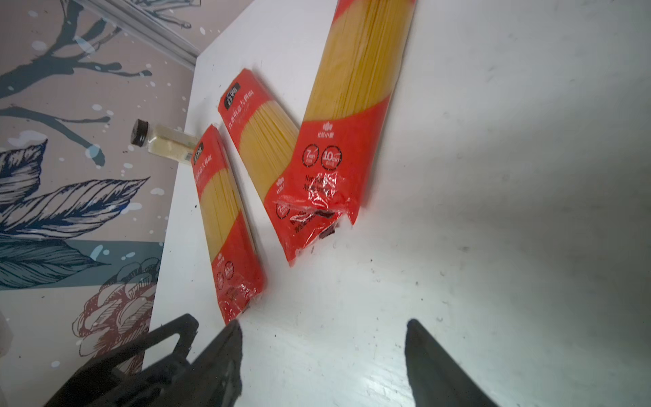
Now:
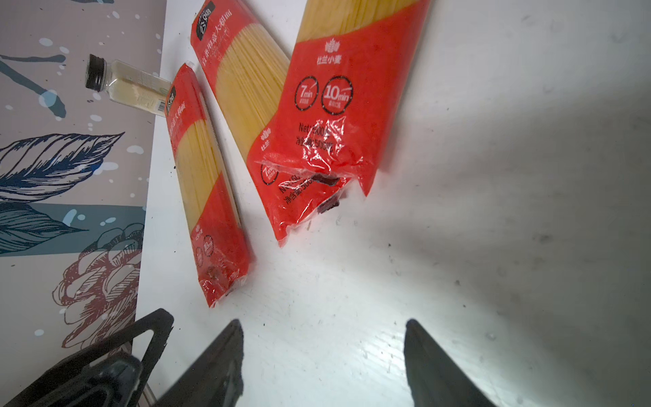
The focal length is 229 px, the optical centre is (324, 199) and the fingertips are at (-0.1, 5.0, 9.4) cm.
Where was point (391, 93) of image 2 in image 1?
[366, 157]
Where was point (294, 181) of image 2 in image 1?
[301, 215]
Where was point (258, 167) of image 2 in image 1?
[274, 205]
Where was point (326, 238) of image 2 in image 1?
[325, 259]
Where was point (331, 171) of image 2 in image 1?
[328, 208]
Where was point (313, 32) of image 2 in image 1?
[315, 115]
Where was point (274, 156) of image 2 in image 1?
[287, 198]
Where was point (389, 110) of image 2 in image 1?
[366, 168]
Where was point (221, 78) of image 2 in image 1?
[244, 139]
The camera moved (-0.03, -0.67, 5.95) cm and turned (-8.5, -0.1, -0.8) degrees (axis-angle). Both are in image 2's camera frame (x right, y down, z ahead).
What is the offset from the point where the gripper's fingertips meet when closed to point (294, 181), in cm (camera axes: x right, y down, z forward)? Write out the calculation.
Match in image 1: (301, 215)
Lens distortion: small
Without the rotation = (301, 215) rotated by (8.5, 0.1, 0.8) degrees = (301, 181)
Disparity in x = 301 − 294 = 7 px, too small to triangulate
Estimated depth ≈ 16.6 cm
Right of the camera = (x − centre x) × depth ÷ focal length = (294 − 324) × 16.6 ÷ 229 = -2.2 cm
Down from the camera = (y − centre y) × depth ÷ focal length = (181 − 199) × 16.6 ÷ 229 = -1.3 cm
From the fingertips = (right, down, depth) − fingertips = (-2.2, -1.3, 16.6) − (-0.1, 5.0, 9.4) = (-2.1, -6.3, 7.2) cm
Between the fingers? no
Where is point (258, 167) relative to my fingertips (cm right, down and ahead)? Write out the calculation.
Match in image 1: (274, 205)
Lens distortion: small
Without the rotation = (274, 205) rotated by (8.5, 0.1, 0.8) degrees = (274, 170)
Disparity in x = 274 − 258 = 16 px
Pixels from centre = 274 − 324 = -50 px
Depth = (focal length × move right − pixels from centre × move ahead) ÷ disparity = (229 × (-0.03) − (-50) × 5.95) ÷ 16 = (-6.87 − (-297.5)) ÷ 16 = 290.63 ÷ 16 = 18.2 cm
Right of the camera ≈ -5.2 cm
Down from the camera ≈ -2.4 cm
From the fingertips = (right, down, depth) − fingertips = (-5.2, -2.4, 18.2) − (-0.1, 5.0, 9.4) = (-5.1, -7.4, 8.8) cm
Between the fingers? no
